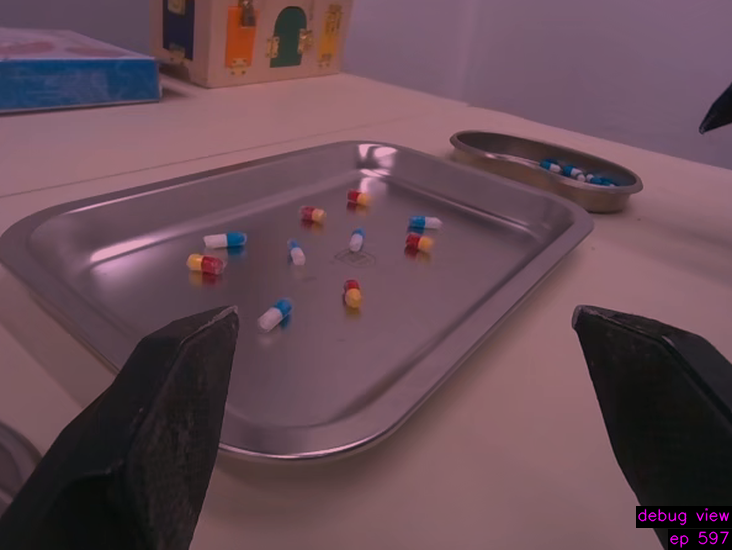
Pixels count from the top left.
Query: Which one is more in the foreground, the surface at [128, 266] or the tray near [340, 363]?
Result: tray near [340, 363]
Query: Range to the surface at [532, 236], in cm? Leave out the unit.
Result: 33.7
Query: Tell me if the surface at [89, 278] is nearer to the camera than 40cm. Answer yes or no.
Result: Yes
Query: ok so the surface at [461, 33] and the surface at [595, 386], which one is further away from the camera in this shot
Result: surface at [461, 33]
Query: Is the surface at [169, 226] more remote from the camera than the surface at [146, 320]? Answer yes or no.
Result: Yes
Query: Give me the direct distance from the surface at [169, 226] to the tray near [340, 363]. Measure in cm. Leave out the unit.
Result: 15.4
